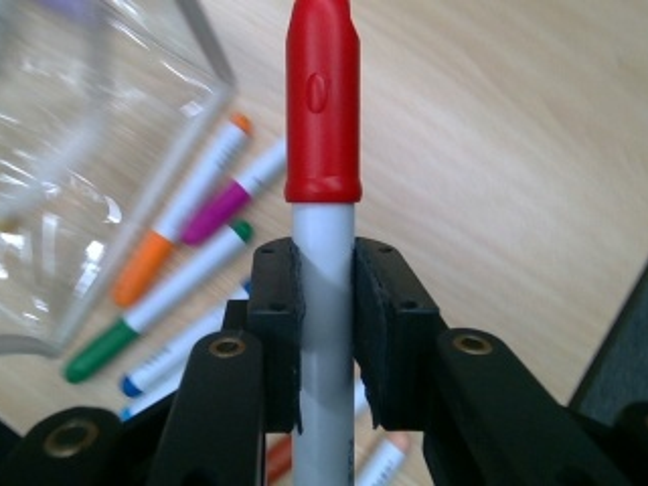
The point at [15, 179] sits 259 mm from the camera.
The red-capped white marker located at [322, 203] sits 101 mm from the camera.
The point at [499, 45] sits 306 mm from the camera.
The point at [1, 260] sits 250 mm from the camera.
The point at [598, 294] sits 284 mm from the camera.
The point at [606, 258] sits 288 mm from the camera.
